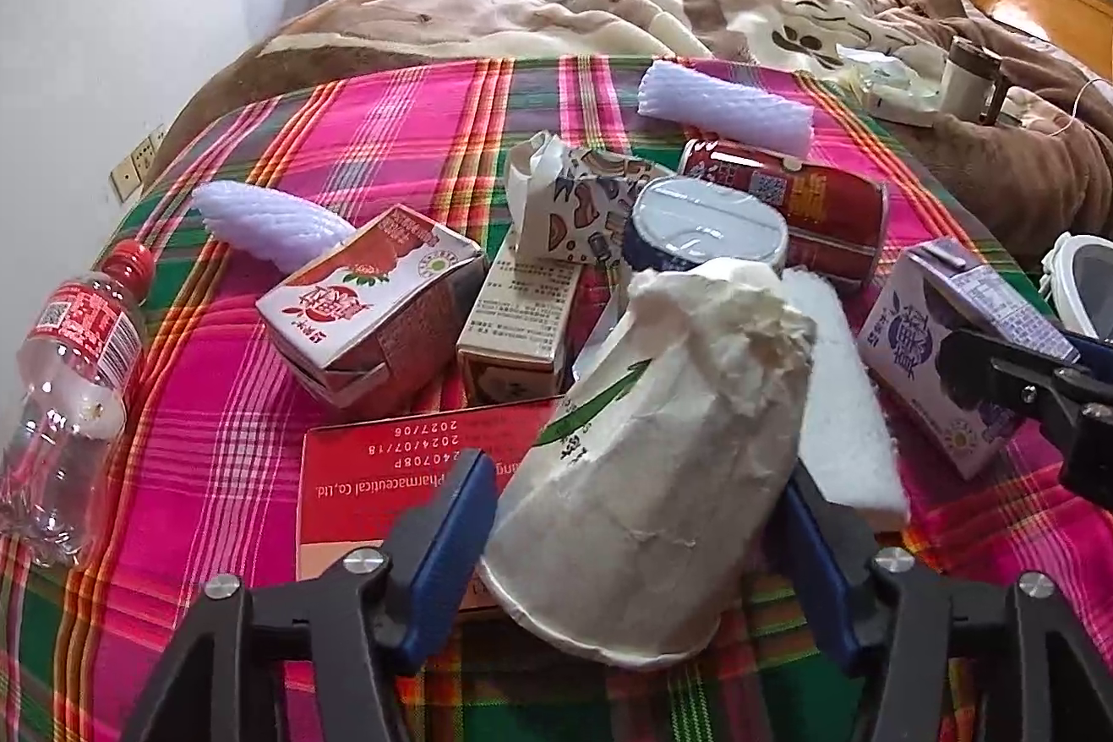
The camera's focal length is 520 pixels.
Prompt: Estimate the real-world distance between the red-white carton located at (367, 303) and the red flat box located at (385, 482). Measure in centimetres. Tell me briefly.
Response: I get 5.7 centimetres.

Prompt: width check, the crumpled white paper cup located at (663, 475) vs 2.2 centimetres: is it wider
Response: Yes

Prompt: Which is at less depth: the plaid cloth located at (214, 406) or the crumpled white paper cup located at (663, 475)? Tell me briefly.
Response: Going with the crumpled white paper cup.

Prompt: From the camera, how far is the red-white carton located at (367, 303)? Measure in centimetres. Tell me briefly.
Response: Maybe 14.8 centimetres.

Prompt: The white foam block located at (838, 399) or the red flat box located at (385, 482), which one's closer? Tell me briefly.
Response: The red flat box, I think.

